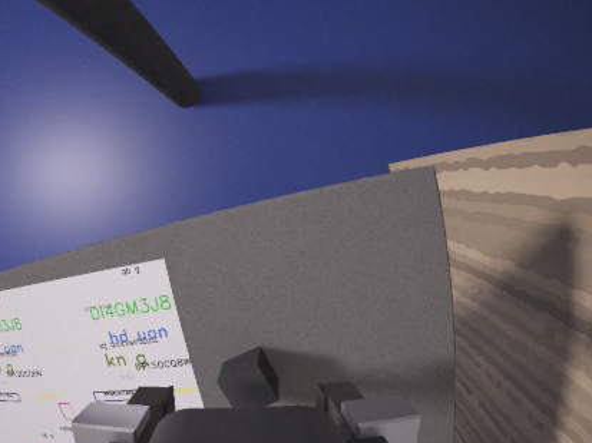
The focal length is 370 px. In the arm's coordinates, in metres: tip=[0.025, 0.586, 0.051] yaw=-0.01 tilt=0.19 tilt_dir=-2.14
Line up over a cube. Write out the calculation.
Cube: pixel (250, 380)
Where the gripper would land: (248, 380)
Gap right in the image ≈ 0.001 m
Gap up in the image ≈ 0.000 m
Image right, in the arm's axes = (cos(yaw), sin(yaw)) = (cos(-0.01), sin(-0.01)) = (1.000, -0.010)
Image up, in the arm's axes = (-sin(yaw), cos(yaw)) = (0.010, 1.000)
Move = gap right × image right + gap up × image up = 0.001 × (1.000, -0.010) + 0.000 × (0.010, 1.000) = (0.001, 0.000) m
New position = tip + move = (0.025, 0.586) + (0.001, 0.000) = (0.026, 0.586) m
Length of the move = √(0.001² + 0.000²) = 0.001 m
Already lined up (within 0.02 m)? 0.001 < 0.02, so yes
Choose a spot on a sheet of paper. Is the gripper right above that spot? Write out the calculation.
Sheet of paper: pixel (65, 366)
Where the gripper would land: (248, 380)
Gap right in the image ≈ -0.122 m
Gap up in the image ≈ -0.013 m (measured parallel to the ground, though from here the point appears above the landing spot)
Image right, in the arm's axes = (cos(yaw), sin(yaw)) = (cos(-0.01), sin(-0.01)) = (1.000, -0.010)
Image up, in the arm's axes = (-sin(yaw), cos(yaw)) = (0.010, 1.000)
Move = gap right × image right + gap up × image up = -0.122 × (1.000, -0.010) + (-0.013) × (0.010, 1.000) = (-0.122, -0.012) m
New position = tip + move = (0.025, 0.586) + (-0.122, -0.012) = (-0.097, 0.574) m
Length of the move = √((-0.122)² + (-0.012)²) = 0.123 m
Lined up (within 0.02 m)? 0.123 ≥ 0.02, so no
